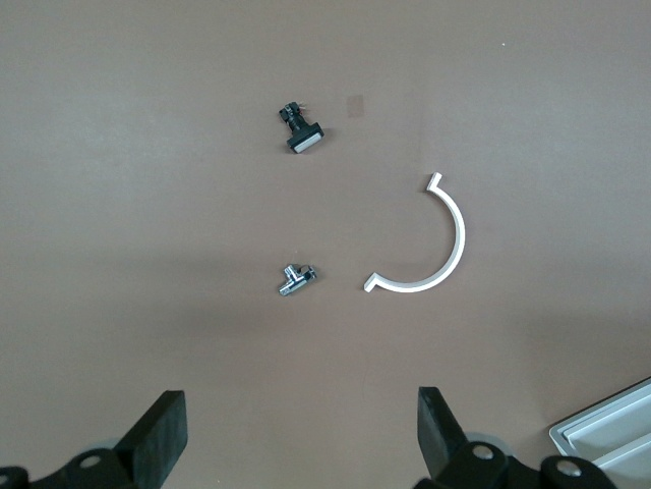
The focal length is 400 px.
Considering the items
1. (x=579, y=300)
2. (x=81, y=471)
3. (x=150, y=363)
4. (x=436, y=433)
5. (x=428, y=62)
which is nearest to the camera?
(x=81, y=471)

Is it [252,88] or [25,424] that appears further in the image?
[25,424]

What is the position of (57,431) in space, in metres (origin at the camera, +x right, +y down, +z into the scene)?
(-0.452, 0.304, 0.651)

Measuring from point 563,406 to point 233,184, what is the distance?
1.973 ft

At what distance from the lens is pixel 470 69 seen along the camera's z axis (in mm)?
535

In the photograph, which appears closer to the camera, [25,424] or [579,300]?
[579,300]

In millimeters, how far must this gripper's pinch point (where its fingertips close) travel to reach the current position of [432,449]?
56

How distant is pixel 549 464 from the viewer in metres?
0.100

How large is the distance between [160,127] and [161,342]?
328mm

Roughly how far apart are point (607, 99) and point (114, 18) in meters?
0.693

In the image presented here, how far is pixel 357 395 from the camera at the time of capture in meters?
0.614

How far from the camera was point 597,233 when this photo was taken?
55.8 centimetres

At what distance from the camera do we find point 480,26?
0.527 m

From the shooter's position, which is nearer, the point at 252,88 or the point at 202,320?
the point at 252,88

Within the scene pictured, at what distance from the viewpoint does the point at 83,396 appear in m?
0.640

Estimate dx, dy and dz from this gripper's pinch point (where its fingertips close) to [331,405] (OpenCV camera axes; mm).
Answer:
(14, 185, 455)

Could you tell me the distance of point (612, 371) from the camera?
0.587 m

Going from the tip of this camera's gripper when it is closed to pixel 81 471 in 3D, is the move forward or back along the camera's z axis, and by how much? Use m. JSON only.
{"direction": "back", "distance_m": 0.065}

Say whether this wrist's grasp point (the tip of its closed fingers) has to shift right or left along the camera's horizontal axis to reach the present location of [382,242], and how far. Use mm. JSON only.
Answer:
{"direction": "right", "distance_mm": 89}

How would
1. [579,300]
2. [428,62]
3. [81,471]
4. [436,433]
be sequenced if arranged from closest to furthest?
[81,471] < [436,433] < [428,62] < [579,300]

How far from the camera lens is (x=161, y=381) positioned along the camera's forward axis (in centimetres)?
62.8

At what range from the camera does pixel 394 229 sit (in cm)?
57.3

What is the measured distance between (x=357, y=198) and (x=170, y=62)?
328 mm

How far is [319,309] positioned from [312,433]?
207 millimetres

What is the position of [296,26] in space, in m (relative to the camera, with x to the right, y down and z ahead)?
(-0.044, -0.305, 0.539)

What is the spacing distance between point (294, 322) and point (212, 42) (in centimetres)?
42.0

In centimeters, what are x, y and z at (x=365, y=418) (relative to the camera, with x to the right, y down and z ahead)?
(5.8, 26.6, 61.9)
